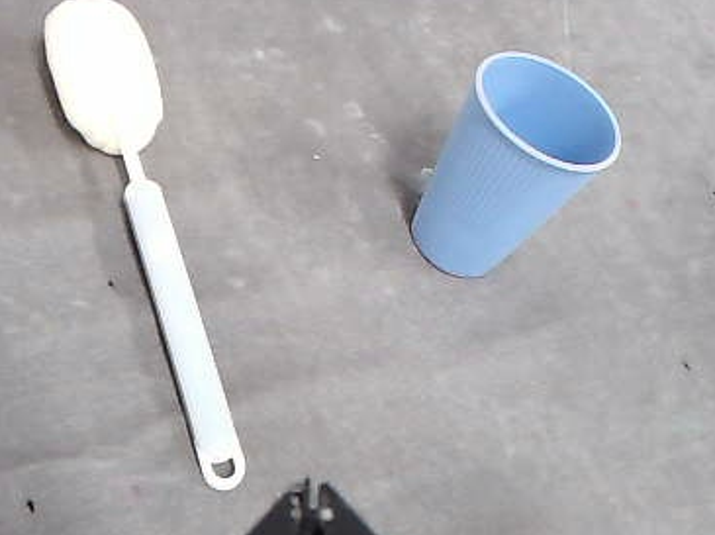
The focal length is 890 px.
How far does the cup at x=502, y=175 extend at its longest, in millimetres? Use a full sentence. At its longest, the cup at x=502, y=175 measures roughly 117 millimetres.
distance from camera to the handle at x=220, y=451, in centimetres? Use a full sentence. The distance from the camera to the handle at x=220, y=451 is 40 centimetres.
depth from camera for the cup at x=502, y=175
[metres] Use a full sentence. From the lens, the cup at x=502, y=175 is about 0.42 metres away.
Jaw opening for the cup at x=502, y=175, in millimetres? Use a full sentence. From the image, the width of the cup at x=502, y=175 is estimated at 66 millimetres.
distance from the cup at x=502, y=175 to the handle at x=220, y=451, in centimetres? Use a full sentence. The distance separating the cup at x=502, y=175 and the handle at x=220, y=451 is roughly 19 centimetres.
